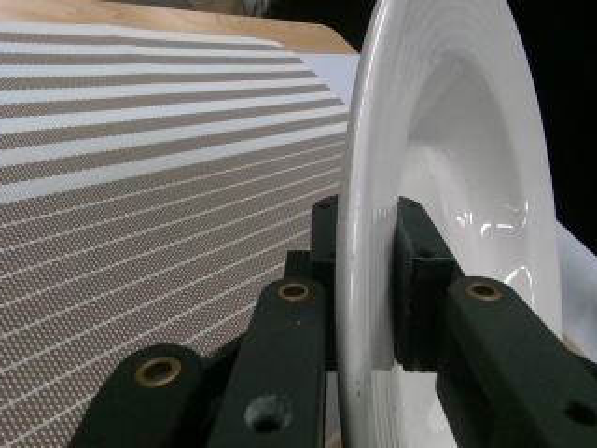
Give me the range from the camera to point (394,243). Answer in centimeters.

9.1 cm.

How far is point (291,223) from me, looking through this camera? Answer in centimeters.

27.6 cm.

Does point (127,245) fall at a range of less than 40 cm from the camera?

Yes.

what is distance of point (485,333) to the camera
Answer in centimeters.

6.1 cm.

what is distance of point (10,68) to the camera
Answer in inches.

10.0 in.

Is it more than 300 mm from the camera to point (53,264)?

No.

